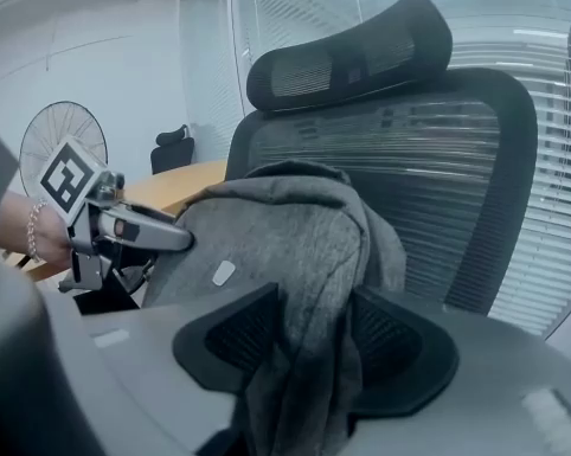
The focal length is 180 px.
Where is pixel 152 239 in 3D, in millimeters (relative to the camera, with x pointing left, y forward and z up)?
(146, 181, -17)

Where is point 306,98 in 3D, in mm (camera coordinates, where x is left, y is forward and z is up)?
(-31, 268, 230)

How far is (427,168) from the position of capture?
16.5cm

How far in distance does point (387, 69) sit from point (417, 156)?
0.13m

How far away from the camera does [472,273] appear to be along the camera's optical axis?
0.459ft

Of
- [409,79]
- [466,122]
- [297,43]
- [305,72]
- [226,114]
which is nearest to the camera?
[466,122]

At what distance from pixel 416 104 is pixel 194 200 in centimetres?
31.4

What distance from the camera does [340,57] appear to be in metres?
0.20

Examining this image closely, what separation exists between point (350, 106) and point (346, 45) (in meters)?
0.12

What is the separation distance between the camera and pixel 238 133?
401mm

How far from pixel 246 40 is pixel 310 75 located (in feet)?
1.66

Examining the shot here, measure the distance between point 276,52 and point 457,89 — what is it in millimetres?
343

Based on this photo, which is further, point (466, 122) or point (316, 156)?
point (316, 156)

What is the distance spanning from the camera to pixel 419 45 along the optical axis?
10.6 cm

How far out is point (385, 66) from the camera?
0.510 feet

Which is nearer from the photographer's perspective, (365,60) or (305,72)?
(365,60)

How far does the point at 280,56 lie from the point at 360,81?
19.7cm

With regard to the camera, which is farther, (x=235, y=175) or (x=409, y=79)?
(x=235, y=175)

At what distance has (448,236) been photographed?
0.16 metres

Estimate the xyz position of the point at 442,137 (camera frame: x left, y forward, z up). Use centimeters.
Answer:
(-18.0, 14.1, 10.0)

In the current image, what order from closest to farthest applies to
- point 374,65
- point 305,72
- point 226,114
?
point 374,65
point 305,72
point 226,114

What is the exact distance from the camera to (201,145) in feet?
4.13

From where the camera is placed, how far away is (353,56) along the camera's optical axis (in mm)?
185
